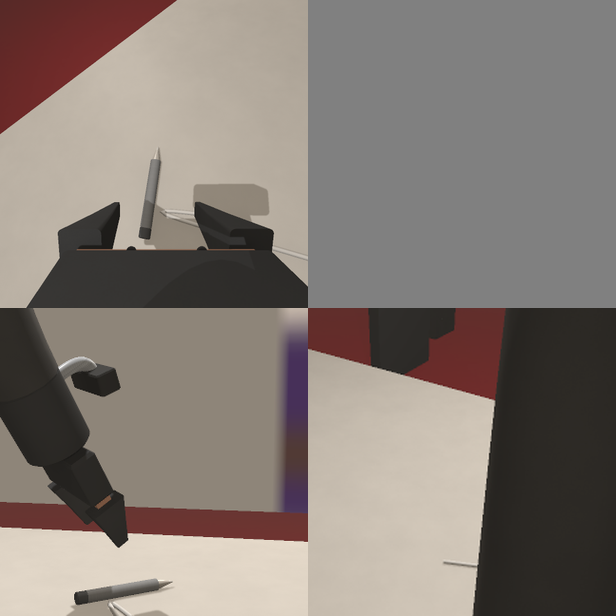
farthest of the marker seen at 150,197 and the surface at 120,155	surface at 120,155
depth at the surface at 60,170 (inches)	11.1
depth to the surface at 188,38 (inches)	14.6
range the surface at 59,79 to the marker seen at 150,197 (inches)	70.5
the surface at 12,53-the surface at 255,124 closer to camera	surface at 255,124
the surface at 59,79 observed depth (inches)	62.5
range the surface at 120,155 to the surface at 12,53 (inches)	99.1
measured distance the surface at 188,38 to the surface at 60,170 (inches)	14.4
